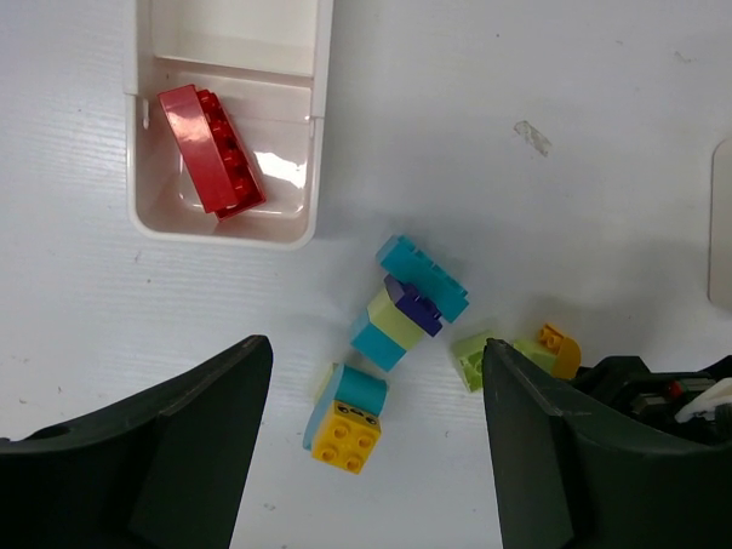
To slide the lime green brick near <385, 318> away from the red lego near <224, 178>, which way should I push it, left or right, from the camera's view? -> right
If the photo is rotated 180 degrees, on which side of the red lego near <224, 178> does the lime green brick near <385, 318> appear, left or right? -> left
